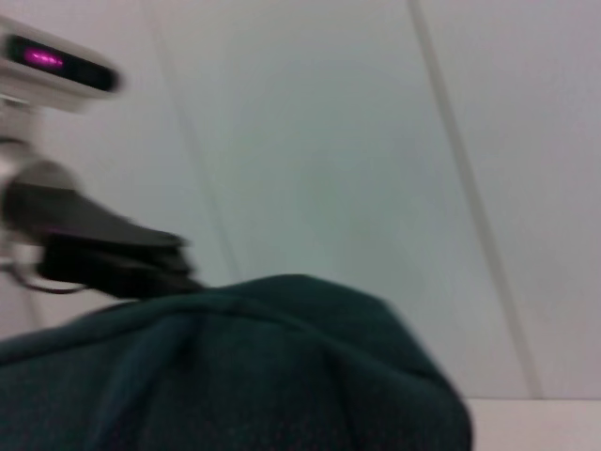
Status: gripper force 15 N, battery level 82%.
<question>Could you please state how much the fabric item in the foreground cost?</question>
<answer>The price of the fabric item cannot be determined from the photo.</answer>
<question>What is the depth value of the pale wall at 376,142? In meters, please. Round it. Format: JSON</question>
<answer>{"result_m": 0.56}</answer>
<question>Give me the depth of point 209,192. In meters, please. Round it. Format: JSON</question>
<answer>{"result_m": 0.75}</answer>
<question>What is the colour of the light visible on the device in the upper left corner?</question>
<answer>The light is a pinkish purple.</answer>
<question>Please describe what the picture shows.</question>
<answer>The picture shows a dark teal piece of fabric in the foreground, with a blurred black and white mechanical device on the left and a pale panelled wall behind them.</answer>
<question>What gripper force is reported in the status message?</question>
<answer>The reported gripper force is 15 N.</answer>
